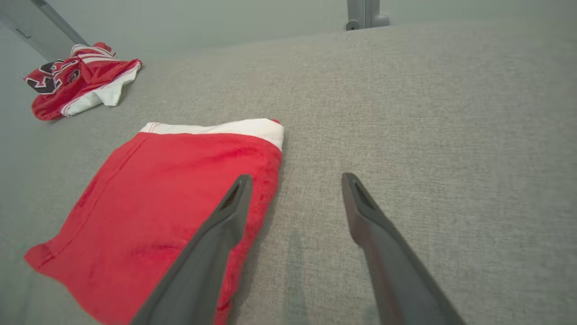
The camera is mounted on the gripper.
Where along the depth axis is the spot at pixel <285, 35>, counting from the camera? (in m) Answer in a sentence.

The range from the camera to the spot at pixel <285, 35> is 0.607 metres.

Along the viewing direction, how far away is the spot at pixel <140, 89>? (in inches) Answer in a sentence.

Relative to the camera, the spot at pixel <140, 89> sits at a depth of 13.8 inches.

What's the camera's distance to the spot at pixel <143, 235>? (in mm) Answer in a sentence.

The spot at pixel <143, 235> sits 152 millimetres from the camera.

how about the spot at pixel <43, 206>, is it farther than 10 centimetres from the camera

yes

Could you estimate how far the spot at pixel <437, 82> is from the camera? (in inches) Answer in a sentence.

The spot at pixel <437, 82> lies at roughly 8.0 inches from the camera.

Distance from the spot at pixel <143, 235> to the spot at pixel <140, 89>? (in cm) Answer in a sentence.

The Euclidean distance from the spot at pixel <140, 89> to the spot at pixel <143, 235> measures 29.3 centimetres.

